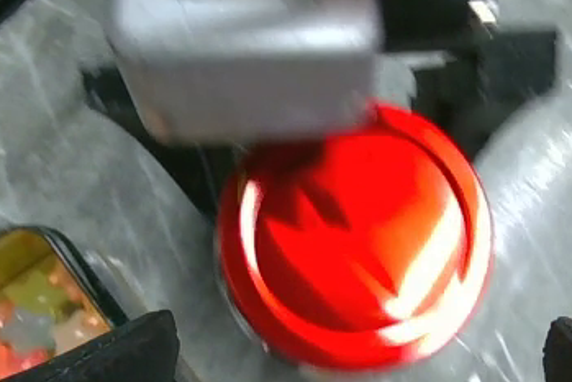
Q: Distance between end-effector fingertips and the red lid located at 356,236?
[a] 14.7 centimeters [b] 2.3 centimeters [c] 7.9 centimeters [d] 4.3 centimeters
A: b
